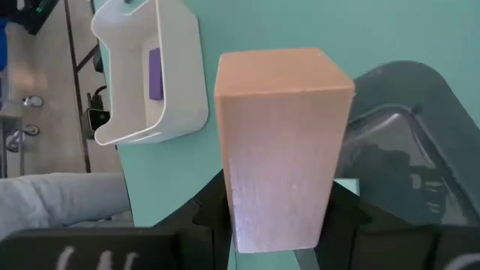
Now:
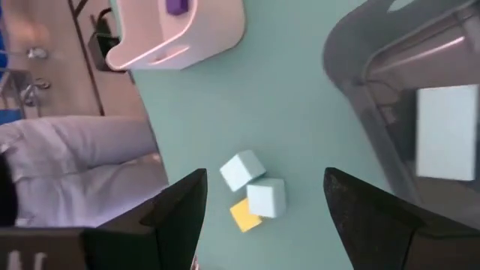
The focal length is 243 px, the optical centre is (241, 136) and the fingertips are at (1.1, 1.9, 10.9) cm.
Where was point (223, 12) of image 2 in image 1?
[189, 108]
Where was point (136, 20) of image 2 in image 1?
[124, 104]
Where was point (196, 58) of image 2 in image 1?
[170, 136]
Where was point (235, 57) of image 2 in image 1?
[200, 137]
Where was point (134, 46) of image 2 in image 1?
[120, 124]
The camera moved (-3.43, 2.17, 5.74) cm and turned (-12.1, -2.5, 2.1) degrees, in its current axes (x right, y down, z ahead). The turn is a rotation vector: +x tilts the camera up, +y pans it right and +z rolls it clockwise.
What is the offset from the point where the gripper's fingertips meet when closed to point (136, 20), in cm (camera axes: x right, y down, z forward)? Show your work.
In image 1: (124, 104)
Lens distortion: small
Without the rotation = (124, 104) rotated by (12.1, 2.5, -2.1) degrees = (129, 55)
Parallax in y = 55 - 20 = 35 px
Pixels from centre = 55 - 136 = -81 px
Depth = (focal length * move down - pixels from centre * move ahead) / parallax = (243 * 2.17 - (-81) * 5.74) / 35 = (527.31 - (-464.94)) / 35 = 992.25 / 35 = 28.4 cm
Right of the camera = (x - centre x) * depth / focal length = (136 - 241) * 28.4 / 243 = -12.3 cm
Down from the camera = (y - centre y) * depth / focal length = (20 - 136) * 28.4 / 243 = -13.6 cm
Offset = (right, down, depth) - fingertips = (-12.3, -13.6, 28.4) - (1.1, 1.9, 10.9) = (-13.4, -15.5, 17.5) cm
Is that point where the fingertips would close? no
